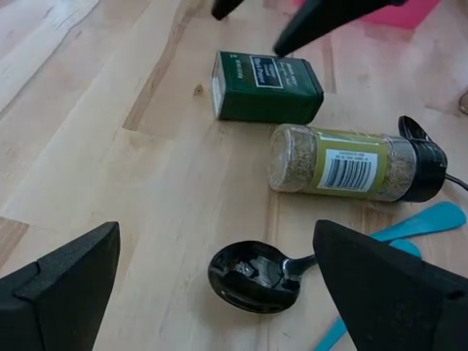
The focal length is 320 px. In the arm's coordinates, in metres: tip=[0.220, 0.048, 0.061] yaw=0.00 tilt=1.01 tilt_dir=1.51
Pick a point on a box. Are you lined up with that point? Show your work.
Box: at (266, 86)
Spot straight below the gripper: (194, 301)
Offset right in the image ≈ 0.053 m
Offset up in the image ≈ 0.153 m
Image right, in the arm's axes = (cos(yaw), sin(yaw)) = (cos(0.00), sin(0.00)) = (1.000, 0.000)
Image up, in the arm's axes = (-sin(yaw), cos(yaw)) = (0.000, 1.000)
Move = offset right * image right + offset up * image up = 0.053 * (1.000, 0.000) + 0.153 * (0.000, 1.000) = (0.053, 0.153) m
Goal = tip + move = (0.220, 0.048) + (0.053, 0.153) = (0.273, 0.201) m
Length of the move = sqrt(0.053^2 + 0.153^2) = 0.162 m
Lined up (within 0.02 m)? 0.162 >= 0.02, so no
